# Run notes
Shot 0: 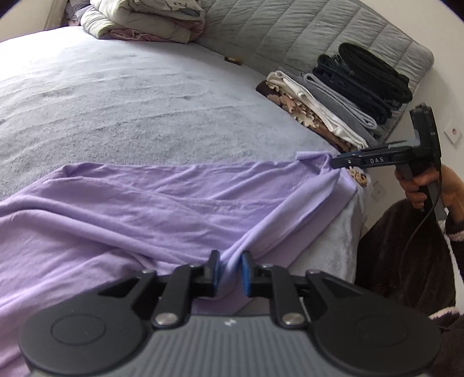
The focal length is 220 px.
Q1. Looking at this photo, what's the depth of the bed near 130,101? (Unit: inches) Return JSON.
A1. {"value_in": 12}

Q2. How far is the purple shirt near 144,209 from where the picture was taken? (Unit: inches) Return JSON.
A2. {"value_in": 7}

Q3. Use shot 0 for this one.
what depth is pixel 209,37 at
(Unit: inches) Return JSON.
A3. {"value_in": 36}

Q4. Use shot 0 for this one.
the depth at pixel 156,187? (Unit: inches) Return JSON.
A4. {"value_in": 8}

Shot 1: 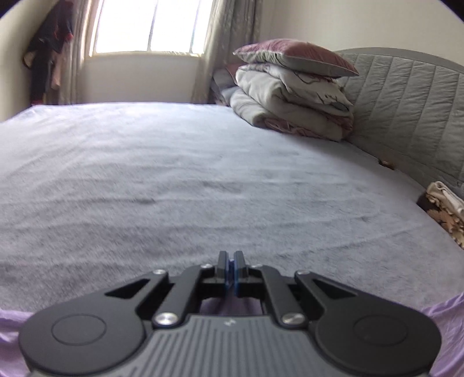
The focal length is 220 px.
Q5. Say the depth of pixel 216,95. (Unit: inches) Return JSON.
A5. {"value_in": 84}

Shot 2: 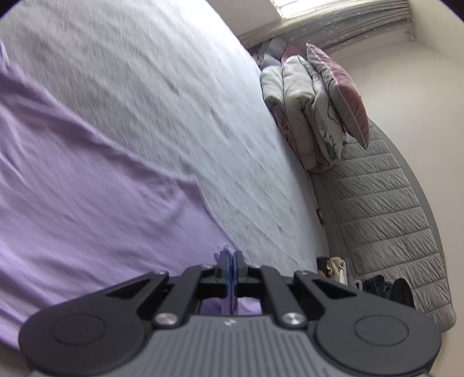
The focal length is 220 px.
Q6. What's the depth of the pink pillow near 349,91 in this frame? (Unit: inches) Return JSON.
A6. {"value_in": 29}

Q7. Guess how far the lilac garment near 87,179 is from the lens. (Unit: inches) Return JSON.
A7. {"value_in": 5}

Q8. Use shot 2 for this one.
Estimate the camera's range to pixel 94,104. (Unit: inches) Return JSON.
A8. {"value_in": 6}

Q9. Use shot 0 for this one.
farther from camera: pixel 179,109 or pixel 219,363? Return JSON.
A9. {"value": "pixel 179,109"}

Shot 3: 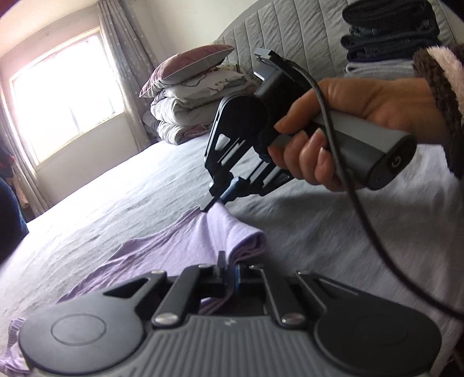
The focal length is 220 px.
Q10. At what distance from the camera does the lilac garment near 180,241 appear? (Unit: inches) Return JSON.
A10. {"value_in": 9}

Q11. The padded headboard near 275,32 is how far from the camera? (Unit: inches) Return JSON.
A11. {"value_in": 34}

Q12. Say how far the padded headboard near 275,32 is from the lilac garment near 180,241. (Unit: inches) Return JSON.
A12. {"value_in": 46}

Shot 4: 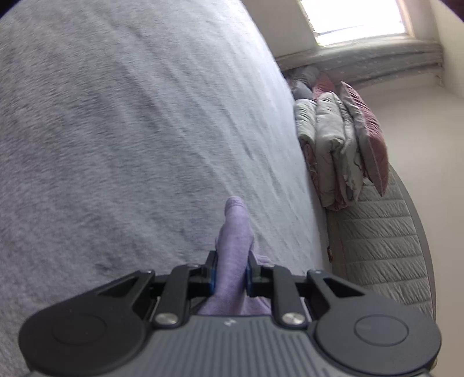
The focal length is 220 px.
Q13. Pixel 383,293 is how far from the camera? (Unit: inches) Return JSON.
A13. {"value_in": 33}

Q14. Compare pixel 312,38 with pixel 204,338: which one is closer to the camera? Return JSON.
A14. {"value": "pixel 204,338"}

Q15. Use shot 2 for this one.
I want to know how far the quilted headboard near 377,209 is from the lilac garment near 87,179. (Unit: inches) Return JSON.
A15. {"value_in": 48}

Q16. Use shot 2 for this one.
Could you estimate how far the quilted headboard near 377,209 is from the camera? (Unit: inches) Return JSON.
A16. {"value_in": 38}

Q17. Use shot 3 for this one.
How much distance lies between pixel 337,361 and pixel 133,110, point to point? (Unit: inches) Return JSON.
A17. {"value_in": 105}

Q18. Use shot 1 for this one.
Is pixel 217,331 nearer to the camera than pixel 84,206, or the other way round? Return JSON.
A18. {"value": "pixel 217,331"}

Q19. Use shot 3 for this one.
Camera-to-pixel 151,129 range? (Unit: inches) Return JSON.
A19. {"value_in": 90}

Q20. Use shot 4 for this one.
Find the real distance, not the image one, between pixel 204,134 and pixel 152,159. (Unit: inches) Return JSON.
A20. {"value_in": 3}

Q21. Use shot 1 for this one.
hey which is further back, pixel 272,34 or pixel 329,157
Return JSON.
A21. {"value": "pixel 272,34"}

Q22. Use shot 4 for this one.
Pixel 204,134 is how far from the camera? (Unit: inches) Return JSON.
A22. {"value_in": 9}

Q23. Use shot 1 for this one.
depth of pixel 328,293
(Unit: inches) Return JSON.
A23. {"value_in": 3}

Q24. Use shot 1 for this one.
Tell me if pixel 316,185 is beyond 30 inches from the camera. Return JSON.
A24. {"value": false}

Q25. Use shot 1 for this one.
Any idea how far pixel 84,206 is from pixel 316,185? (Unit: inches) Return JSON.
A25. {"value_in": 16}

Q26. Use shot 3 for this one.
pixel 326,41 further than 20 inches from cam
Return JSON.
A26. {"value": true}

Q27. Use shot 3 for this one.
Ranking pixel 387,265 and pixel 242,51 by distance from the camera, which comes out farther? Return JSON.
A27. {"value": "pixel 242,51"}

